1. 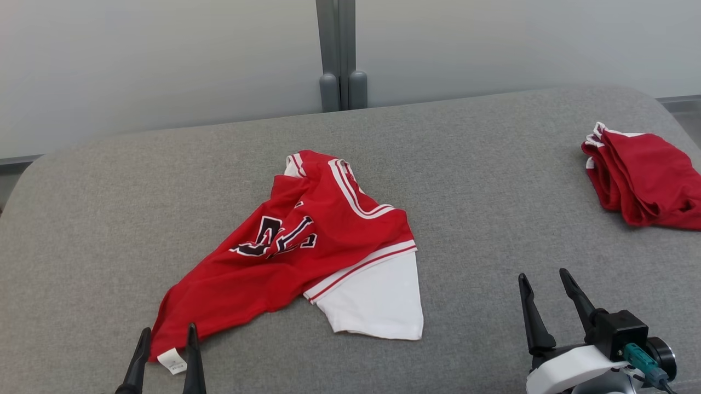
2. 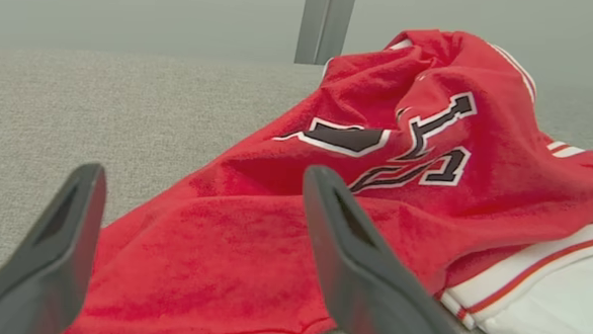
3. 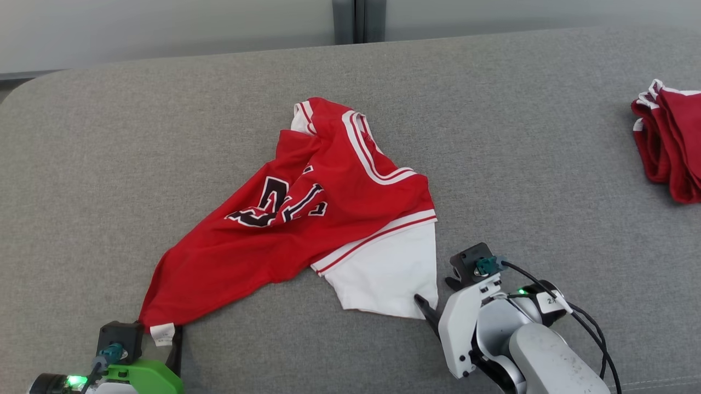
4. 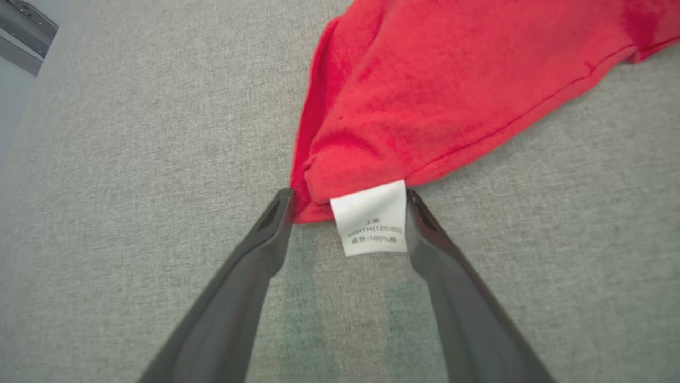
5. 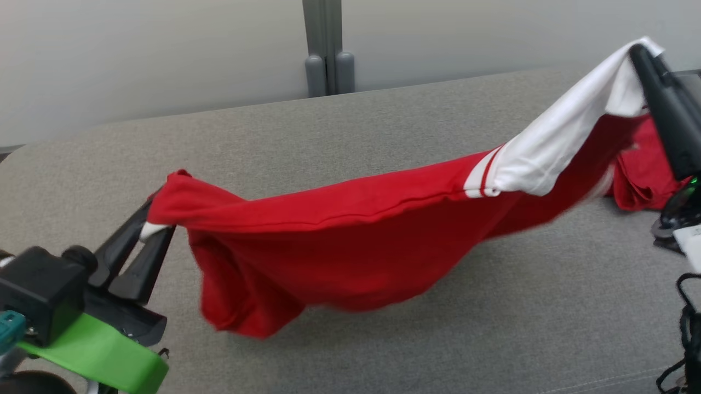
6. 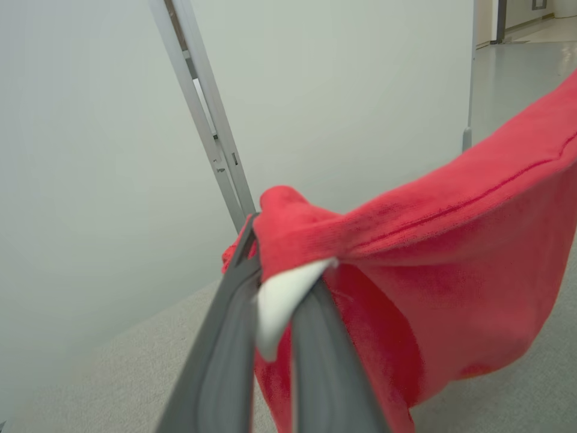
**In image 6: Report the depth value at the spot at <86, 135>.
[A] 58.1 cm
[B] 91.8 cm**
[A] 58.1 cm

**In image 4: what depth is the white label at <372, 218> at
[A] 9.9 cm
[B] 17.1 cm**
[A] 9.9 cm

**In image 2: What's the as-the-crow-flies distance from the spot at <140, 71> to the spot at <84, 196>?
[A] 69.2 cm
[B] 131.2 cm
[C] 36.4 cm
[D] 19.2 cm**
[C] 36.4 cm

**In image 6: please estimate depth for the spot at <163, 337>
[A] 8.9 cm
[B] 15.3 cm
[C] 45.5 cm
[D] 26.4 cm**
[C] 45.5 cm

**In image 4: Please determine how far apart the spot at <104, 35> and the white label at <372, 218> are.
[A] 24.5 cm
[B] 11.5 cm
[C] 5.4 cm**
[A] 24.5 cm

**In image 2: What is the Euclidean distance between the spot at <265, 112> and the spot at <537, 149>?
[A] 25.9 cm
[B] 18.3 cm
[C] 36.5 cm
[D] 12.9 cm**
[B] 18.3 cm

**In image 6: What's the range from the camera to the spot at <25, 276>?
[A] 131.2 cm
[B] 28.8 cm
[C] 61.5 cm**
[C] 61.5 cm

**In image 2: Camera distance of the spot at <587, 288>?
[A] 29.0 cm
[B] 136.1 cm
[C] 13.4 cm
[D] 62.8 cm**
[A] 29.0 cm

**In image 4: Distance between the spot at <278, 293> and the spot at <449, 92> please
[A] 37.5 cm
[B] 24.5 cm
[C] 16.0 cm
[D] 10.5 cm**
[D] 10.5 cm

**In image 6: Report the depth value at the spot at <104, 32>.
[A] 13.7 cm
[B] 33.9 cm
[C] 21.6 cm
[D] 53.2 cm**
[D] 53.2 cm

